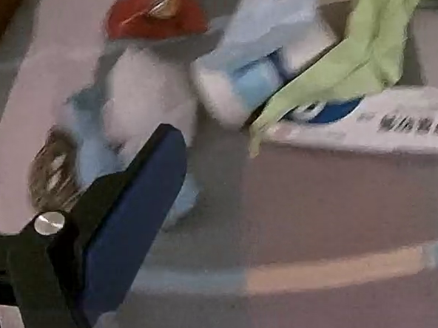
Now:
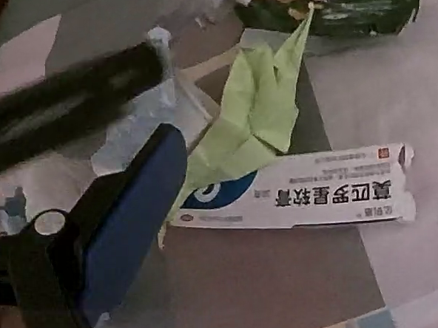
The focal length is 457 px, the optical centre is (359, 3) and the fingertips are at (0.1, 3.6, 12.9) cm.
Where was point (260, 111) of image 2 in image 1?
[378, 43]
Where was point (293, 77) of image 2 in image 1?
[404, 21]
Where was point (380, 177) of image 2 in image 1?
out of view
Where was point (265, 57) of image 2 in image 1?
out of view
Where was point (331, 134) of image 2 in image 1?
[431, 76]
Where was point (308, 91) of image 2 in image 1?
[412, 37]
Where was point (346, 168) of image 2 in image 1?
out of view
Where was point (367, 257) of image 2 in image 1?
out of view
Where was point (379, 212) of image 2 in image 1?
out of view
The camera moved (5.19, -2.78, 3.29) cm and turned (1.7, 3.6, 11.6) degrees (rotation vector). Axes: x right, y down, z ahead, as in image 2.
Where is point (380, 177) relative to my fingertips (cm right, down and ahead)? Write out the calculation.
Same point in image 1: out of view, so can't triangulate
Depth ~ 20.4 cm
Right of the camera ~ 1.0 cm
Down from the camera ~ 8.2 cm
Offset = (right, down, depth) - fingertips = (1.0, 8.2, 20.4) - (0.1, 3.6, 12.9) = (0.9, 4.6, 7.5) cm
Would closing now pinch that exact spot? no
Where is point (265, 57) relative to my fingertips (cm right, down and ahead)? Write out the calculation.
Same point in image 1: out of view, so can't triangulate
Depth ~ 23.3 cm
Right of the camera = (x - centre x) * depth / focal length = (265 - 359) * 23.3 / 457 = -4.8 cm
Down from the camera = (y - centre y) * depth / focal length = (57 - 3) * 23.3 / 457 = 2.8 cm
Offset = (right, down, depth) - fingertips = (-4.8, 2.8, 23.3) - (0.1, 3.6, 12.9) = (-4.9, -0.8, 10.4) cm
Would closing now pinch that exact spot? no
